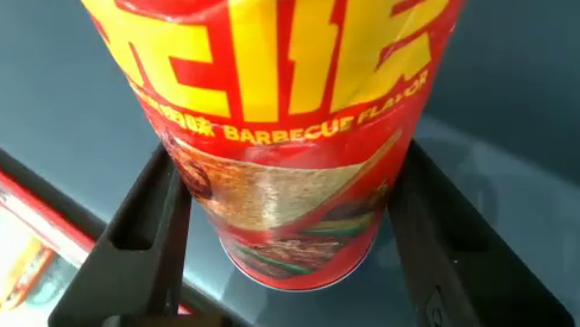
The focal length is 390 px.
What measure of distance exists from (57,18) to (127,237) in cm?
20.4

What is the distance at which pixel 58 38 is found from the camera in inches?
8.58

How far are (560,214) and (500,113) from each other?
5.0 cm

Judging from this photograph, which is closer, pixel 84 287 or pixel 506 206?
pixel 84 287

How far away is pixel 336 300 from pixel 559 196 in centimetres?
10.4

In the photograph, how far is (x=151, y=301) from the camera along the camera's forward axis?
7.2cm

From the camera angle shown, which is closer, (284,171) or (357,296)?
(284,171)

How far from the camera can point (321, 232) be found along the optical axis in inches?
3.89

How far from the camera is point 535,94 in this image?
0.190m

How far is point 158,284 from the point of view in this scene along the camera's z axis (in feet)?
0.250

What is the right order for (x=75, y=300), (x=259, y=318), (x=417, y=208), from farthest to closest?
(x=259, y=318), (x=417, y=208), (x=75, y=300)

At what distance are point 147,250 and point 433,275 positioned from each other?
62mm

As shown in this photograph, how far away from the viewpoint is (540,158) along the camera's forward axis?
17.9 cm

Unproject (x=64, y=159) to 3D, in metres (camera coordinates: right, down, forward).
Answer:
(-0.116, -0.002, 0.192)

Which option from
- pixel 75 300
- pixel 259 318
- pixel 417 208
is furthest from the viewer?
pixel 259 318

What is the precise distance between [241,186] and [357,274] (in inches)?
4.04

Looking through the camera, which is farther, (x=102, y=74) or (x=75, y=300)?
(x=102, y=74)

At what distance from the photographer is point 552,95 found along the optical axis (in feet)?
0.620

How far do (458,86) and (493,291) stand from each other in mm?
139

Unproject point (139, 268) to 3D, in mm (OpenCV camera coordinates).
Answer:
(-30, 21, 76)

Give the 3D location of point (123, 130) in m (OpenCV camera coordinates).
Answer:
(-0.087, -0.017, 0.195)

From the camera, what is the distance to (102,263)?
0.076 metres

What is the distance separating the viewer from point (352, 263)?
0.431 ft
